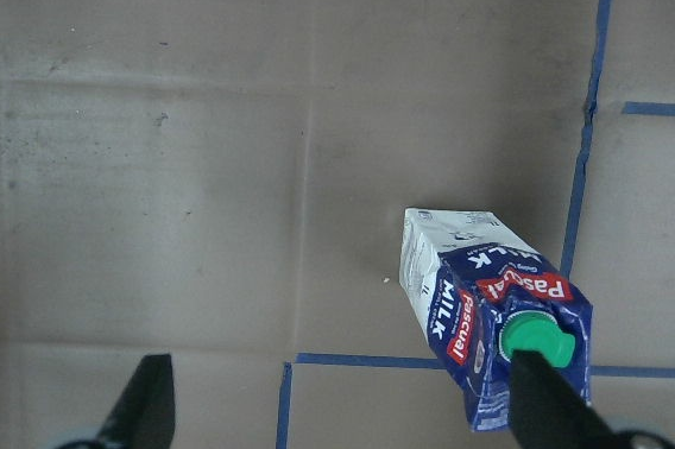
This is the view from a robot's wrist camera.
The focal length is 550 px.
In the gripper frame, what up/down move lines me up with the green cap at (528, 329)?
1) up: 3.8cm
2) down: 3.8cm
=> 2
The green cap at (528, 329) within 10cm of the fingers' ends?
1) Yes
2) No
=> 2
